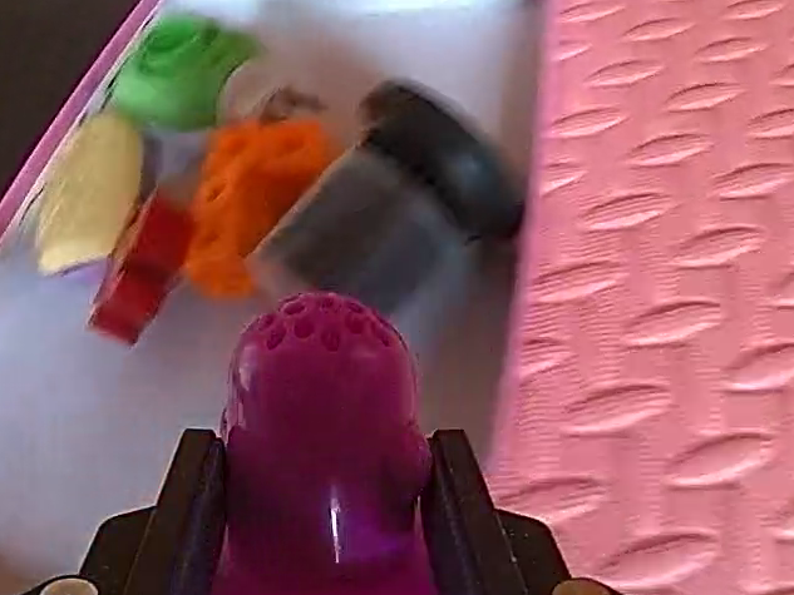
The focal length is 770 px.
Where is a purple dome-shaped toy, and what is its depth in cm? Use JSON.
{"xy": [328, 454], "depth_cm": 10.7}
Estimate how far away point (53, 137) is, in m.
0.297
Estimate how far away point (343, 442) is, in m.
0.107
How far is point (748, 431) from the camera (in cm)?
17.4
